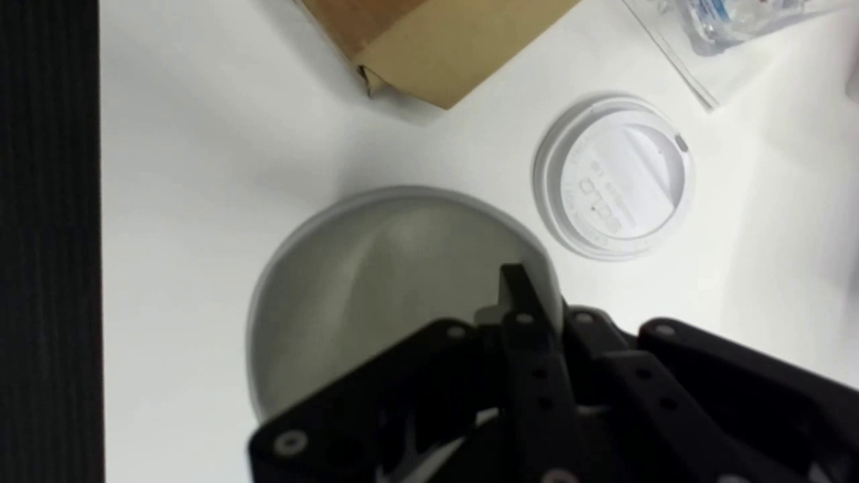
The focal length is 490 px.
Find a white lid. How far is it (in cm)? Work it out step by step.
Position in the image: (617, 177)
Opposite edges: (559, 242), (659, 113)
Span in the image = √((659 - 559)² + (242 - 113)²) = 163 px
Real span ≈ 8.6 cm
Depth = focal length × real span / span in the image = 490 × 8.6 / 163 = 25.9 cm
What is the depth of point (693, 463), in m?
0.07
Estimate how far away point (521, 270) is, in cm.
16.0
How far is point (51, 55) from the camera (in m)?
0.89
